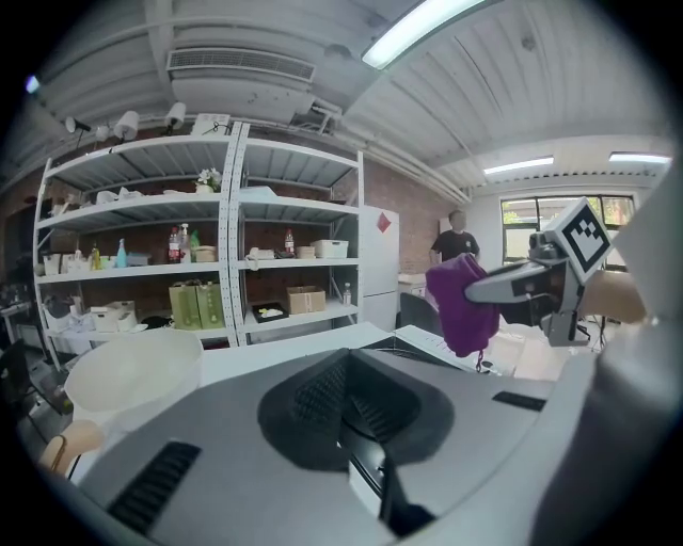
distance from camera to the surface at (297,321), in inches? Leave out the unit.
44.3
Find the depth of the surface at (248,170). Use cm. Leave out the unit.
120.8
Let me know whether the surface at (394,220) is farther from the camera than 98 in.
No
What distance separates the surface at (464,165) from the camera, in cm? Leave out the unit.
247.3
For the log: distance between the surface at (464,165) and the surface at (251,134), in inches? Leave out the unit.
146.7
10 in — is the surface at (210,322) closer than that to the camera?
No
